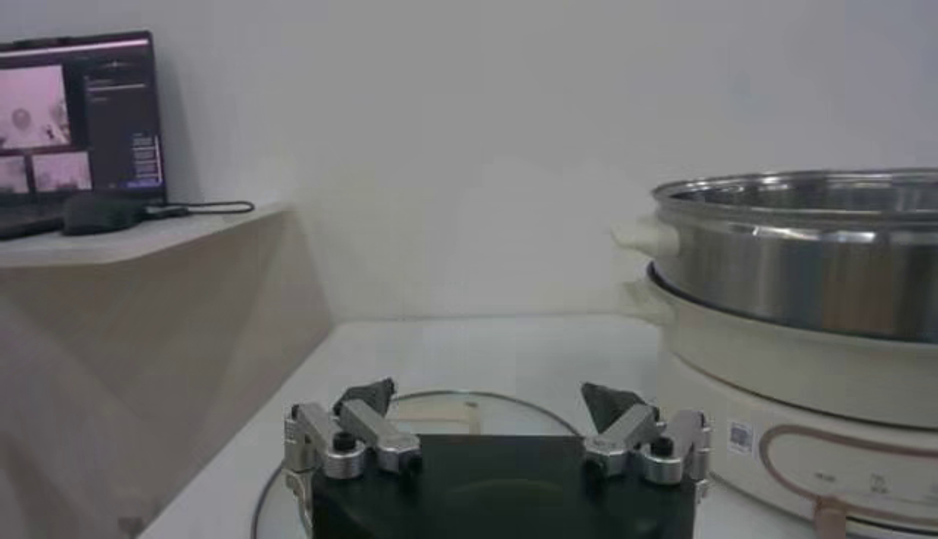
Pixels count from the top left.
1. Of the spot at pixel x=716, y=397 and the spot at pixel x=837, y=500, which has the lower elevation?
spot at pixel x=837, y=500
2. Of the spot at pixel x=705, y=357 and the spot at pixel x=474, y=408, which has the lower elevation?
spot at pixel x=474, y=408
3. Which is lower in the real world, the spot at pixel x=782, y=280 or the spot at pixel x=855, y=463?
spot at pixel x=855, y=463
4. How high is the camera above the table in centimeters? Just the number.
29.4
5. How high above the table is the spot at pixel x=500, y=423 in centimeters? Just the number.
0.0
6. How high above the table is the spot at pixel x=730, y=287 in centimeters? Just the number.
17.0
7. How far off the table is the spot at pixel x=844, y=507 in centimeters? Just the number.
3.6
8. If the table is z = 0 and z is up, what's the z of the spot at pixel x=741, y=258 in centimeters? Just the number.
19.2
